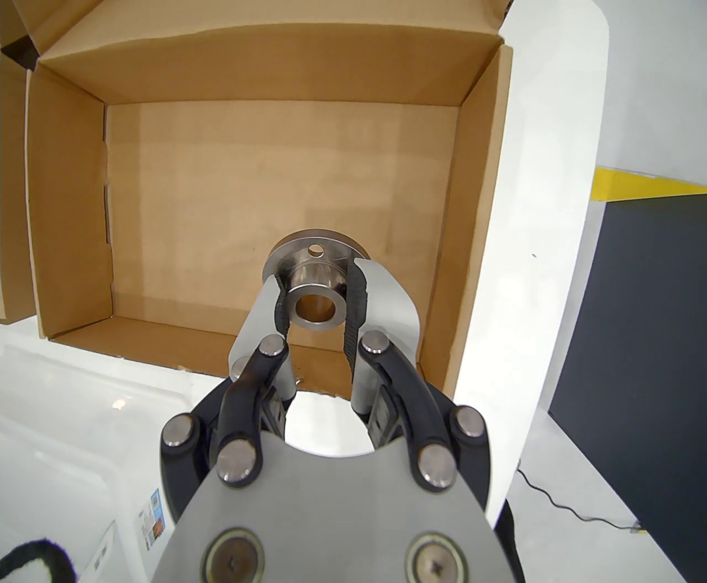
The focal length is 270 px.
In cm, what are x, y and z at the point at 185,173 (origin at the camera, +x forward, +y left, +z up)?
(22.7, 13.4, 9.4)

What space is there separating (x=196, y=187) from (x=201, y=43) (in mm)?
107

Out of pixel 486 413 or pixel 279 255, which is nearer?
pixel 279 255

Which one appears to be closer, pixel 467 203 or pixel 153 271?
pixel 467 203

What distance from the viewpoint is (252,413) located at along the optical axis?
0.067m

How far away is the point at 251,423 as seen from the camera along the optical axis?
6.4 centimetres

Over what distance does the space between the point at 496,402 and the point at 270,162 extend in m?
0.280

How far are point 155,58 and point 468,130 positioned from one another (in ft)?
0.700

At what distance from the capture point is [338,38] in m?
0.142

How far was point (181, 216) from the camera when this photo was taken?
235mm

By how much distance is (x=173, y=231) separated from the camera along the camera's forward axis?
239 millimetres

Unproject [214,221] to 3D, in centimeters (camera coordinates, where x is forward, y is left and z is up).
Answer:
(23.1, 11.1, 5.3)

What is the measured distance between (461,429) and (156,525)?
31.9 cm

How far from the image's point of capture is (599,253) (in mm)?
792

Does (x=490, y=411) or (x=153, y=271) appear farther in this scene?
(x=153, y=271)

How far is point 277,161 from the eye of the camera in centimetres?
21.3

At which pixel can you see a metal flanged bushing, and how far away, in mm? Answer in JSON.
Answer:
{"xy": [316, 264], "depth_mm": 124}

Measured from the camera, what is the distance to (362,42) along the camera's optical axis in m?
0.142
